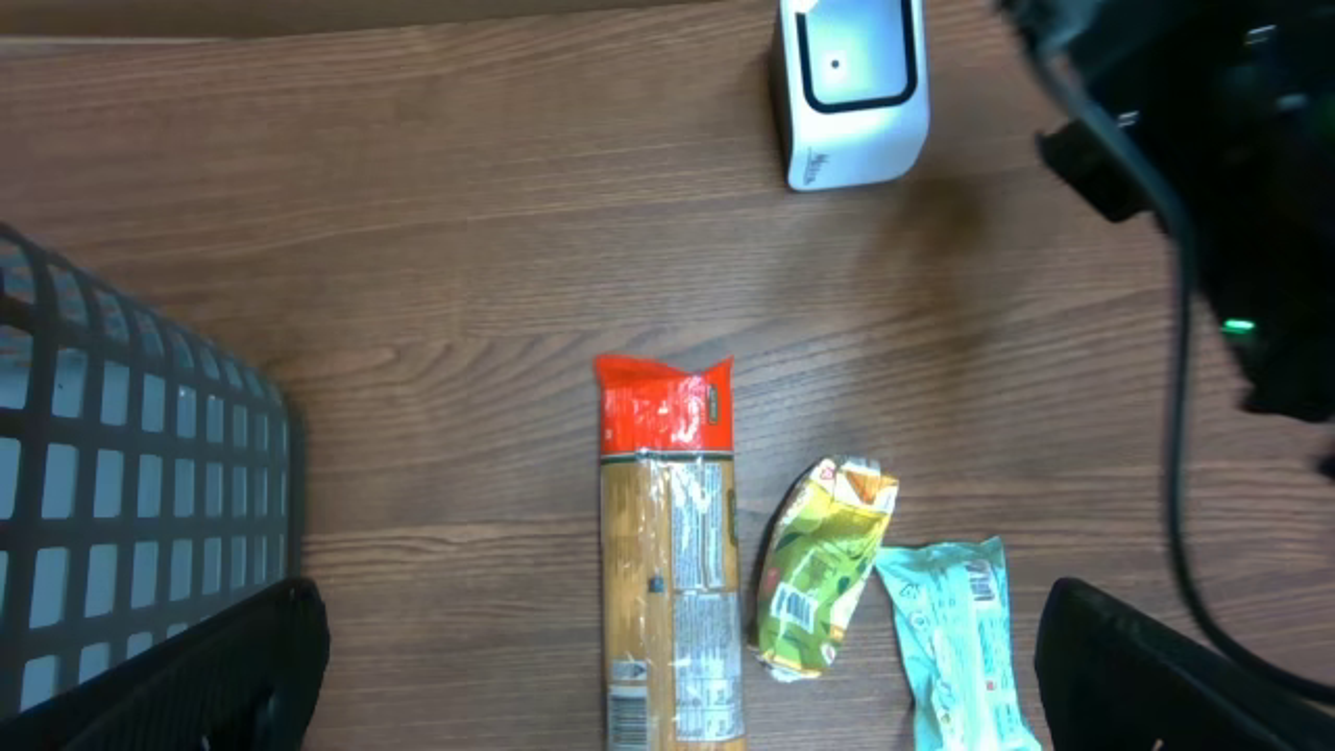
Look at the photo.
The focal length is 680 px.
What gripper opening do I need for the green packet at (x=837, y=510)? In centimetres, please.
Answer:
approximately 5.9 cm
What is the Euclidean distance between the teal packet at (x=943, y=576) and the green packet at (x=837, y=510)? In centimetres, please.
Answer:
approximately 8.1 cm
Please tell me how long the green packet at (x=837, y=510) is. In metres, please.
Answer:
approximately 0.133 m
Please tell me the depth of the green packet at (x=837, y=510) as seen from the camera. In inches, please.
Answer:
approximately 16.0 in
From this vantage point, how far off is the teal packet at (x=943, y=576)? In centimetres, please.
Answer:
approximately 41.6 cm
